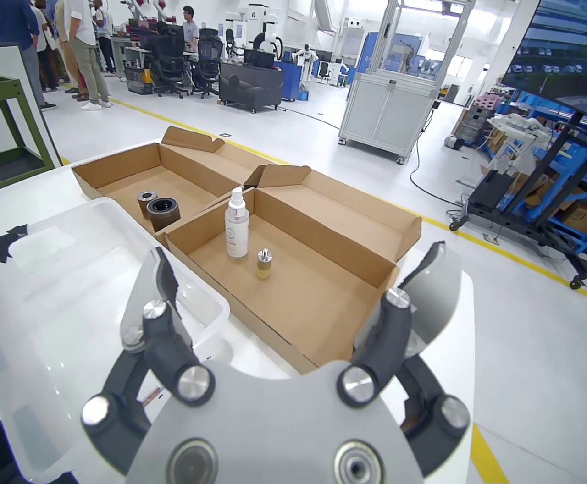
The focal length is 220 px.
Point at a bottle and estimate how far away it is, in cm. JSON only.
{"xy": [237, 226], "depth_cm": 36.0}
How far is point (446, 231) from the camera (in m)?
1.548
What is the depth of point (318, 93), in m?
5.138
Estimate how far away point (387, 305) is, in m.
0.083
